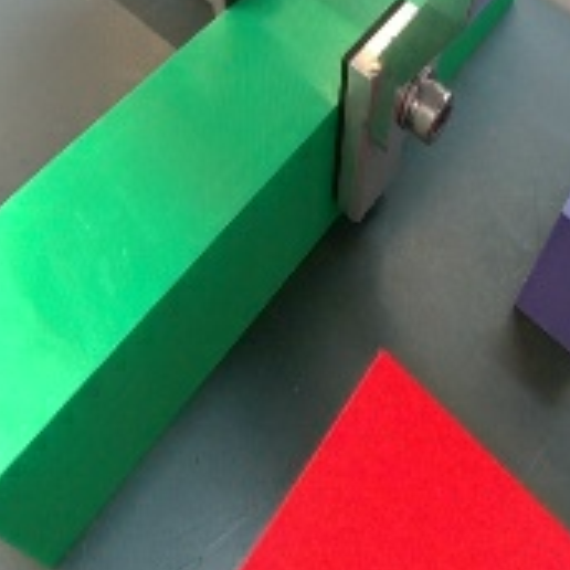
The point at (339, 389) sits 13 cm from the camera.
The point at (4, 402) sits 10 cm from the camera.
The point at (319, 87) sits 13 cm from the camera.
